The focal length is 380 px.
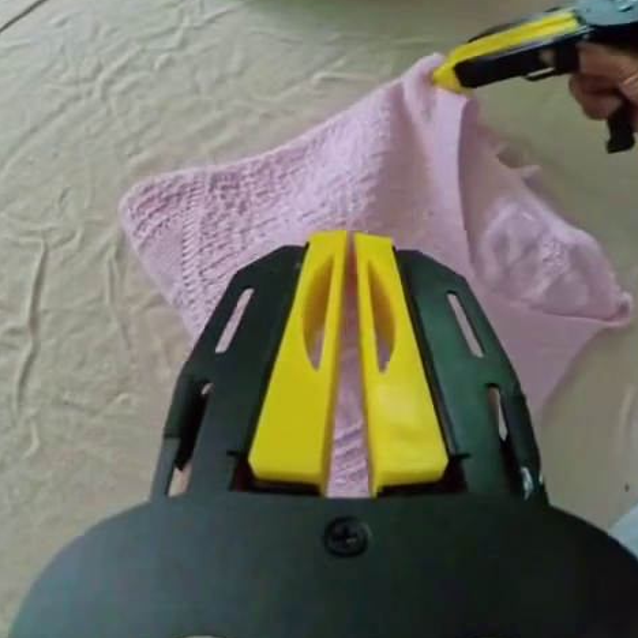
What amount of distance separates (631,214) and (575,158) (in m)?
0.089

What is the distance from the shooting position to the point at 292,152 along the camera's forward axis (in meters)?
0.247

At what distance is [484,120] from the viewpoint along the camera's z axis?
0.967ft

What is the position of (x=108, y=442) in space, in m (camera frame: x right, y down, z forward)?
(-0.123, 0.077, 0.206)

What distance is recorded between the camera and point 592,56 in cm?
15.4

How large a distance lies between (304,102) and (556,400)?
304 millimetres

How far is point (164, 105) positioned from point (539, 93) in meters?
0.377

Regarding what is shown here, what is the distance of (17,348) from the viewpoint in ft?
0.678

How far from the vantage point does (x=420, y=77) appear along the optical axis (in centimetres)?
24.5

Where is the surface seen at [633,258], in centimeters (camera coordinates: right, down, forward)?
(30.6, -4.5, 29.3)

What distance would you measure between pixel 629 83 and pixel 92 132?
0.375 metres

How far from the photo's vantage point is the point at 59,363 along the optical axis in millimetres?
210

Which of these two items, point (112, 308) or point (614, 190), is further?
point (614, 190)

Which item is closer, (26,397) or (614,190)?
(26,397)

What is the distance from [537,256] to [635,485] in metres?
0.229

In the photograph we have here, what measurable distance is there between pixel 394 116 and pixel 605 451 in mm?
314

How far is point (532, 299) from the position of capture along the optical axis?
247 mm

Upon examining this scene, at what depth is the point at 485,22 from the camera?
13.18 inches

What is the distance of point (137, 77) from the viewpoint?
0.257 metres

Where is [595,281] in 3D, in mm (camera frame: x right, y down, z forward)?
(215, -20, 252)
